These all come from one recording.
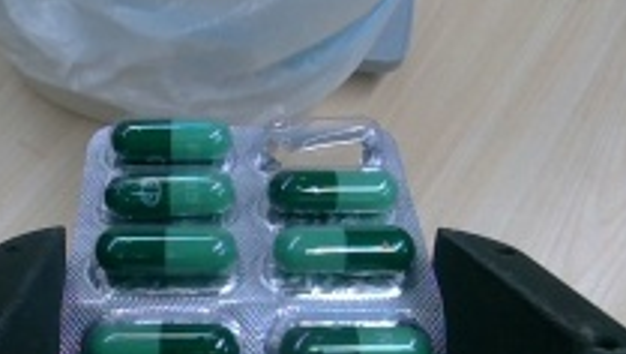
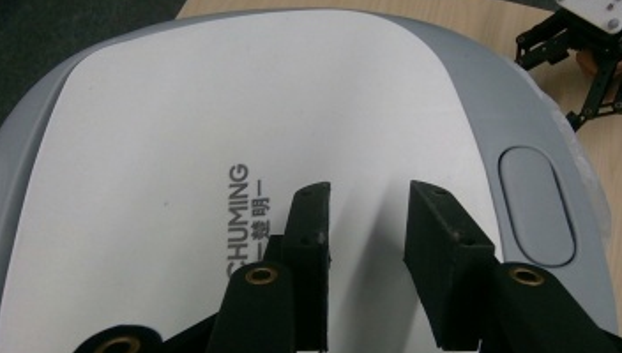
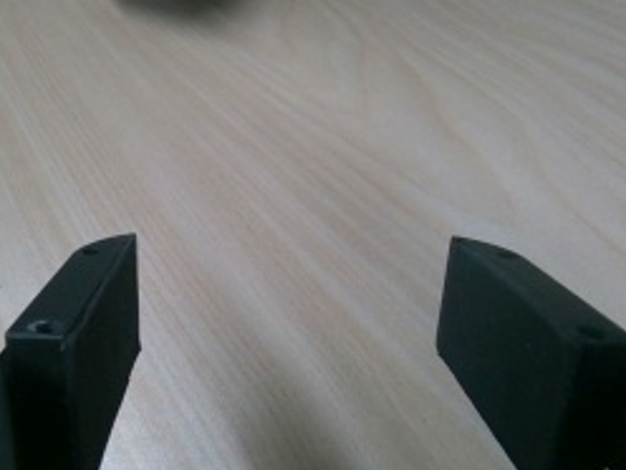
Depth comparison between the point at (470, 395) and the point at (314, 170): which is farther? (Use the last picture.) The point at (314, 170)
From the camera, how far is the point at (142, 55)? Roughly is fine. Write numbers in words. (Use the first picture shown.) Twenty-two centimetres
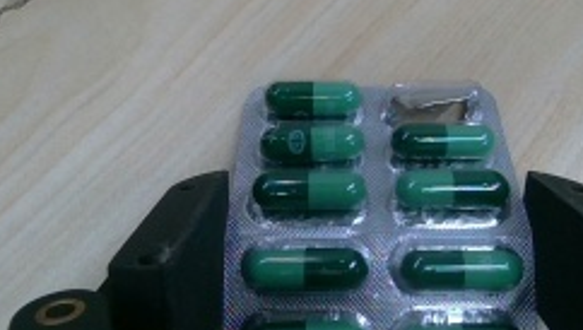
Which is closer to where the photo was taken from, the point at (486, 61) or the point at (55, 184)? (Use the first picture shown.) The point at (55, 184)
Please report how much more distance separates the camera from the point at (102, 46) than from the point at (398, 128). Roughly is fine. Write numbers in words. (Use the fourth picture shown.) Four centimetres
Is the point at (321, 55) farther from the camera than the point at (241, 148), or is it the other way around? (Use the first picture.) The point at (321, 55)
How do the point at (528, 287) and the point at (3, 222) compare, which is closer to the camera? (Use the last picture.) The point at (528, 287)
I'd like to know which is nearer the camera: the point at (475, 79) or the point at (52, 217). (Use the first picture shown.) The point at (52, 217)
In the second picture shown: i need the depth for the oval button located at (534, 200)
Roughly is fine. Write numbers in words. Twelve centimetres
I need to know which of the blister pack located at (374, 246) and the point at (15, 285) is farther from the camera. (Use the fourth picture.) The point at (15, 285)
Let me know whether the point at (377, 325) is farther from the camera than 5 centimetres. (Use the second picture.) Yes
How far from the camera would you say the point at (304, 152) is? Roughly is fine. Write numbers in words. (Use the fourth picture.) Nine centimetres
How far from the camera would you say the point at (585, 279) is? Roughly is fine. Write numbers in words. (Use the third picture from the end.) Eleven centimetres
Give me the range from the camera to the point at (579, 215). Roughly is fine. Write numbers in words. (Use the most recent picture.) Seven centimetres
